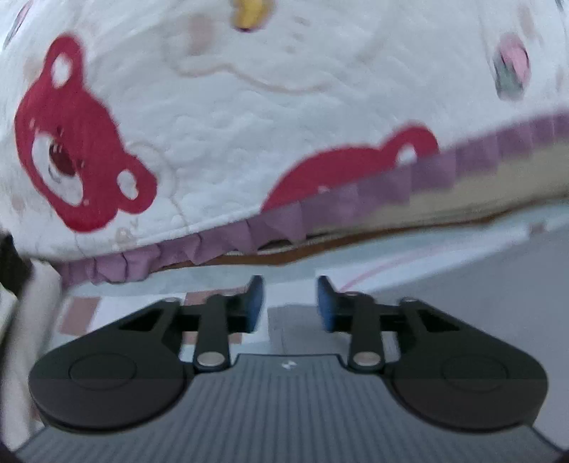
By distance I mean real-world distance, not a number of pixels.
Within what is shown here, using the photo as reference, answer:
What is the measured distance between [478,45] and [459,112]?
80 millimetres

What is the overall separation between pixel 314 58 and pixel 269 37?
42mm

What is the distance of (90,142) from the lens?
0.22m

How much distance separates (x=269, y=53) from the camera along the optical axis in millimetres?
190

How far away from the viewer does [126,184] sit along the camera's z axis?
255 millimetres

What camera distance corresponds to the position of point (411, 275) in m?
0.24

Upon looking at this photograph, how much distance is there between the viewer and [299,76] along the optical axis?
0.20 m

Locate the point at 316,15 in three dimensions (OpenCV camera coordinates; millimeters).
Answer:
(22, -170, 170)

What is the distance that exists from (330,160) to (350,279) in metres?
0.12

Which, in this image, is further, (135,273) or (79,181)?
(135,273)

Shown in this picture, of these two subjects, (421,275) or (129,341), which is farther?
(421,275)

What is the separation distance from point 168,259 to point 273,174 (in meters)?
0.17

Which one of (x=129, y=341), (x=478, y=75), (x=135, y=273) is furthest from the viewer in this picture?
(x=135, y=273)

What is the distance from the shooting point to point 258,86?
207mm

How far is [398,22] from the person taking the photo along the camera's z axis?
0.555ft

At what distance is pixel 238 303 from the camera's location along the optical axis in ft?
0.32

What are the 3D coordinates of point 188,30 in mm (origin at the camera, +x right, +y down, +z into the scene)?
(-86, -163, 172)

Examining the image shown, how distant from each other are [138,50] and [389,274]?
1.064ft

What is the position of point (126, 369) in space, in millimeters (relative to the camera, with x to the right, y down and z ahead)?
(-40, 37, 49)

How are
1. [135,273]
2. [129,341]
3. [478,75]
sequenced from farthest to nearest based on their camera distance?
[135,273]
[478,75]
[129,341]

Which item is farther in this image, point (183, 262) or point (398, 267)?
point (183, 262)

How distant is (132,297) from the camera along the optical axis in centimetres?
27.2

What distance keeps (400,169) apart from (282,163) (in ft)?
0.39
